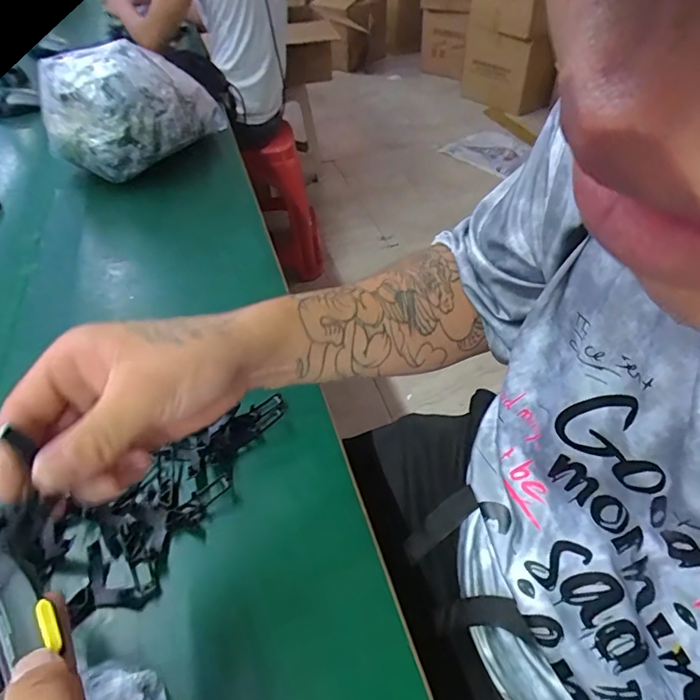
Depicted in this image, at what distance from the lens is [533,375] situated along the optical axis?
0.31 meters

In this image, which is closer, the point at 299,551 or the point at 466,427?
the point at 299,551

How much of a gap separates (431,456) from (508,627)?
0.725ft

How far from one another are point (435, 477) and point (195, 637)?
0.937 ft

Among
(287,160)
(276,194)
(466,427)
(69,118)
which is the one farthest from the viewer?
(276,194)

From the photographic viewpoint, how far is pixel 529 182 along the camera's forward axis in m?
0.31

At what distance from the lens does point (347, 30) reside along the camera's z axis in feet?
7.83

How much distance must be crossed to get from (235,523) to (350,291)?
0.664 feet

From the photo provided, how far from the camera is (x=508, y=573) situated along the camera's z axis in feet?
1.08

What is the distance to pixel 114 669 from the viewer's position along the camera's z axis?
0.29 m

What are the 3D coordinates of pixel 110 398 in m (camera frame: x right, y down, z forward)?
(-0.115, 0.024, 0.232)

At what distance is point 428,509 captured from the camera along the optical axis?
497mm

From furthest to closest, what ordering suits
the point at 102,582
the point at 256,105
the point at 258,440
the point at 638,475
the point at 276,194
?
the point at 276,194 → the point at 256,105 → the point at 258,440 → the point at 102,582 → the point at 638,475

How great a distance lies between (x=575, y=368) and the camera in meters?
0.26

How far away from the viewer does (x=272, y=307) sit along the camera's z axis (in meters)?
0.30

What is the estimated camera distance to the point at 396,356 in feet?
1.19

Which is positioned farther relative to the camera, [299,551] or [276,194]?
[276,194]

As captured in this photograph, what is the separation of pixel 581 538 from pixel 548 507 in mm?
27

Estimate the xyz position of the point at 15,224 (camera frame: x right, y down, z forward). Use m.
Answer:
(-0.463, -0.175, 0.666)

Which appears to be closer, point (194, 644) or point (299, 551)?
point (194, 644)

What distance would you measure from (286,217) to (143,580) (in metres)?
1.65

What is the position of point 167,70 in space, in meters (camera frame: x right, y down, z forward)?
(-0.282, -0.432, 0.743)

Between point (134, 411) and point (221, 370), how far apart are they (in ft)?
0.16
